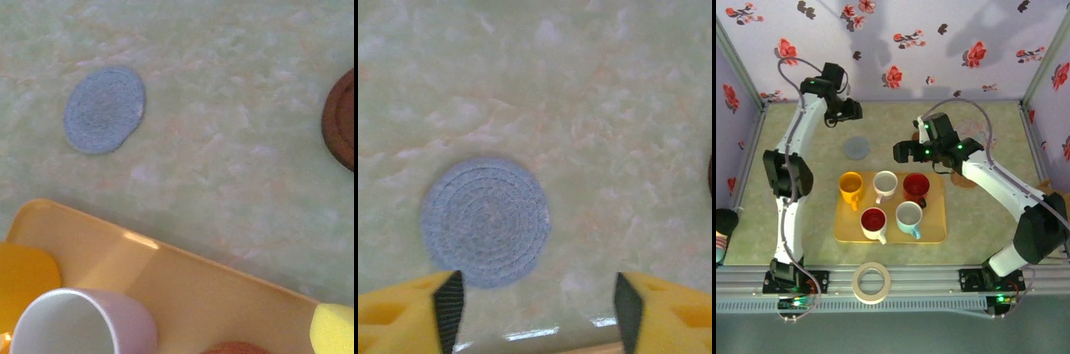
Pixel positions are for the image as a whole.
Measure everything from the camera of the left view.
For the fingers to point right at the white cup at (78, 345), the wrist-cam view says move down.
The approach depth from the fingertips to the white cup at (78, 345) is about 11.4 cm.
With respect to the fingers, the white cup at (78, 345) is located on the left.
